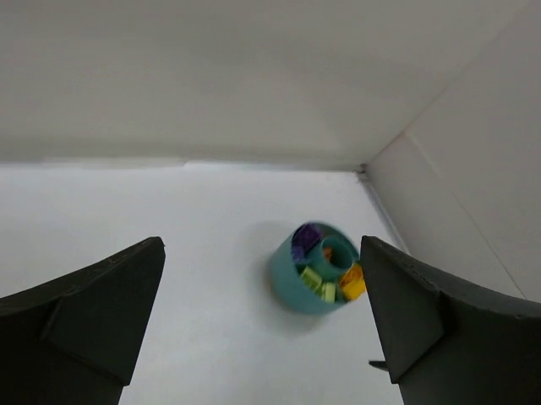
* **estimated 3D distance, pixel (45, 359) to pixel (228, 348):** 45.1 centimetres
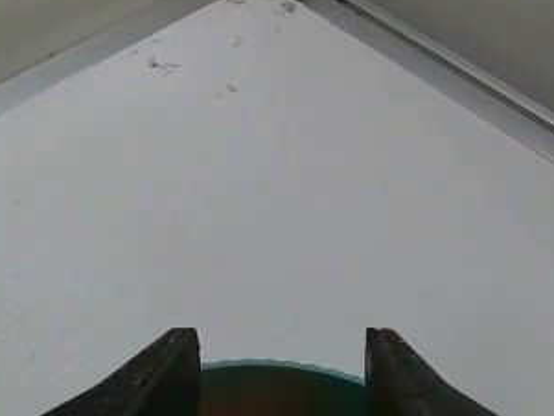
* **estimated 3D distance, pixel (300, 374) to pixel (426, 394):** 8.6 centimetres
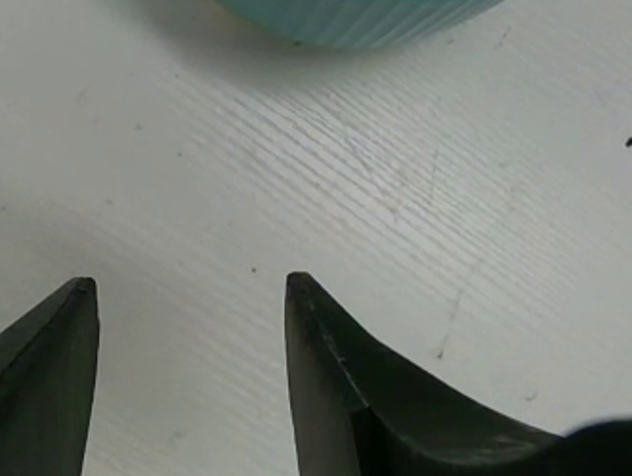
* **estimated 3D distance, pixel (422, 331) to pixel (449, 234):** 3.7 centimetres
